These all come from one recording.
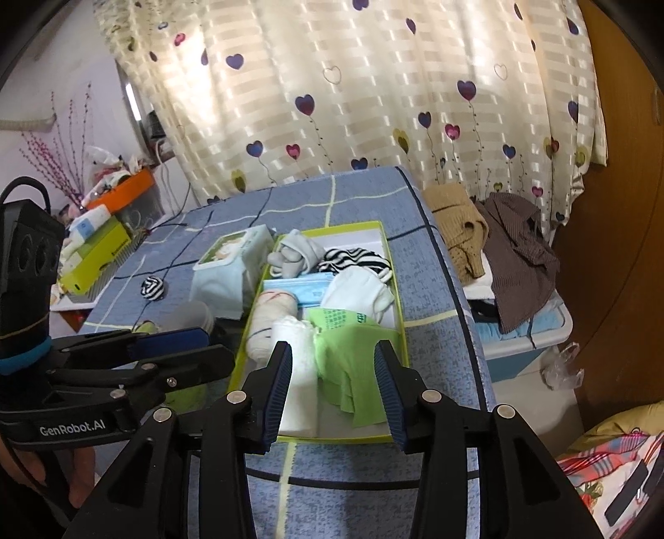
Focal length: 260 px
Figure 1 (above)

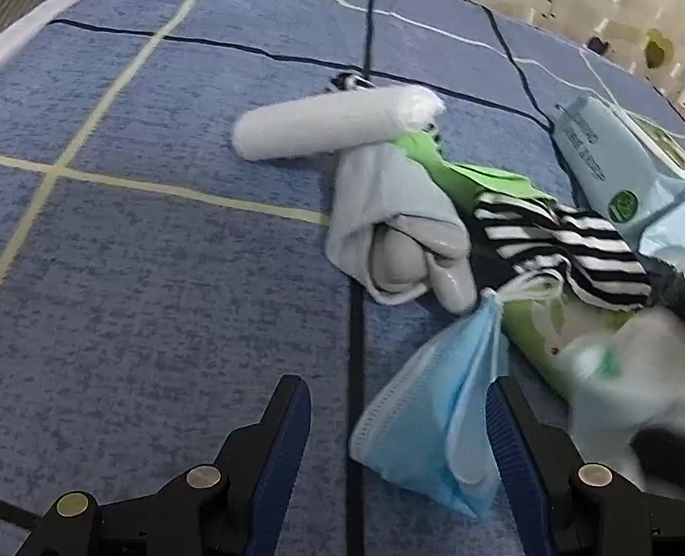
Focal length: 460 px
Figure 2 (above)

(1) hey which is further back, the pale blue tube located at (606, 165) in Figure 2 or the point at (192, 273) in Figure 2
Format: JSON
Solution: {"answer": "pale blue tube located at (606, 165) in Figure 2"}
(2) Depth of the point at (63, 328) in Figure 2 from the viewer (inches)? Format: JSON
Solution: {"answer_in": 6.3}
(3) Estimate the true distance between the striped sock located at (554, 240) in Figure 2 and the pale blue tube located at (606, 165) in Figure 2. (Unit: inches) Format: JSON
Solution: {"answer_in": 6.0}
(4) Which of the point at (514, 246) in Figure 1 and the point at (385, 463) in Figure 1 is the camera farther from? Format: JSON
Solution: {"answer": "point at (514, 246) in Figure 1"}
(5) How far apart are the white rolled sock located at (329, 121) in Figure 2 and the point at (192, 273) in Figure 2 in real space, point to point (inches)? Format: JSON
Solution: {"answer_in": 3.6}
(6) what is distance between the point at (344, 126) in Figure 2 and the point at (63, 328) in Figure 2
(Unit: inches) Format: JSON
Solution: {"answer_in": 5.8}
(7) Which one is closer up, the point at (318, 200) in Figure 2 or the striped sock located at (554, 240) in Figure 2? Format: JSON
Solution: {"answer": "striped sock located at (554, 240) in Figure 2"}
